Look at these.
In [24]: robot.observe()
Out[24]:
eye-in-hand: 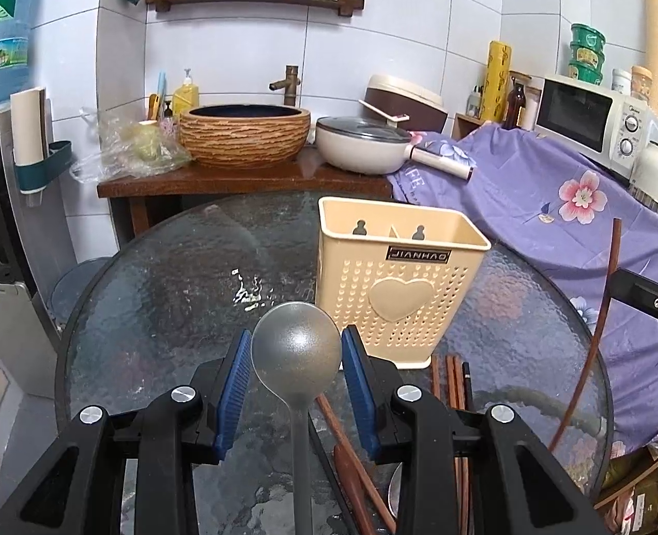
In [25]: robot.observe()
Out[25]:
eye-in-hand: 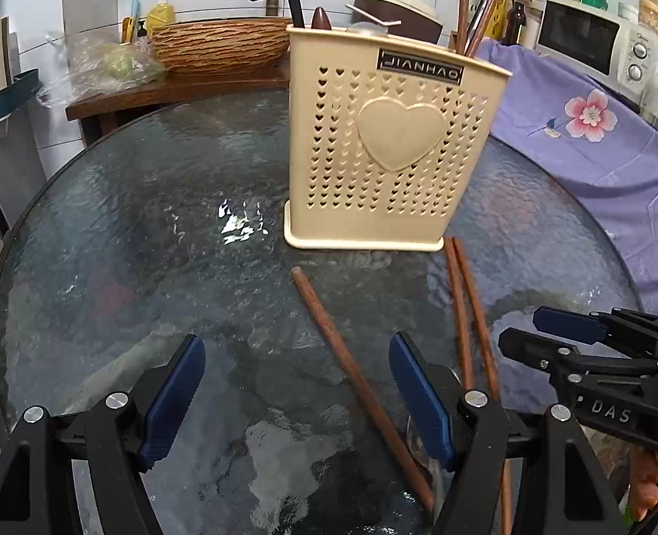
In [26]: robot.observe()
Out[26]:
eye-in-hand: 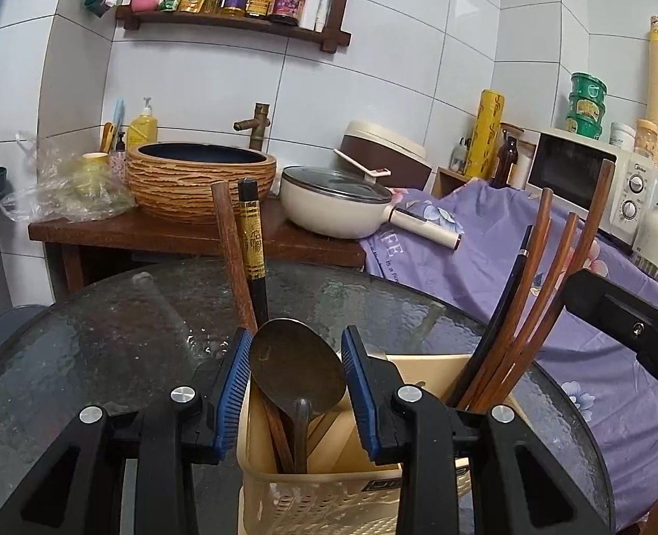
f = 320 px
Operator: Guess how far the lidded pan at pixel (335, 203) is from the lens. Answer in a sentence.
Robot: The z-distance from the camera to the lidded pan at pixel (335, 203) is 68.0 cm.
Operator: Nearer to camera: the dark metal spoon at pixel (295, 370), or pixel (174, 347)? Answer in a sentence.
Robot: Between the dark metal spoon at pixel (295, 370) and pixel (174, 347), the one more in the foreground is the dark metal spoon at pixel (295, 370).
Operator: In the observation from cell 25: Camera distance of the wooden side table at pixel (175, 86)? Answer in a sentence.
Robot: The range from the camera to the wooden side table at pixel (175, 86) is 56.1 cm.
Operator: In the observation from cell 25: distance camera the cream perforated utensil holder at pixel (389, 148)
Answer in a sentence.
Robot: The z-distance from the camera to the cream perforated utensil holder at pixel (389, 148) is 18.5 cm.
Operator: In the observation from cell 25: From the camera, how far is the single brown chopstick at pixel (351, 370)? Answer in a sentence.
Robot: The single brown chopstick at pixel (351, 370) is at a depth of 17.4 cm.
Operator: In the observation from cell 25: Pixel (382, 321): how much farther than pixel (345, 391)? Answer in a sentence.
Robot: From the viewpoint, pixel (382, 321) is farther than pixel (345, 391) by approximately 3.8 cm.
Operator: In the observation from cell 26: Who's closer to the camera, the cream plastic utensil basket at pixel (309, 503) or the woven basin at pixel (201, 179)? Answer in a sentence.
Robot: Comparing how far the cream plastic utensil basket at pixel (309, 503) and the woven basin at pixel (201, 179) are from the camera, the nearer is the cream plastic utensil basket.
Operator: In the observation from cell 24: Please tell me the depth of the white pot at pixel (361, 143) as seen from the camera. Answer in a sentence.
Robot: In camera coordinates, the white pot at pixel (361, 143) has a depth of 77.2 cm.
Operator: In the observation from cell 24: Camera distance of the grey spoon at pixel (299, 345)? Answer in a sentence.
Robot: The grey spoon at pixel (299, 345) sits 11.6 cm from the camera.
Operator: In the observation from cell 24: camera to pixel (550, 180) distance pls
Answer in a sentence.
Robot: From where the picture was taken, pixel (550, 180) is about 78.0 cm away.
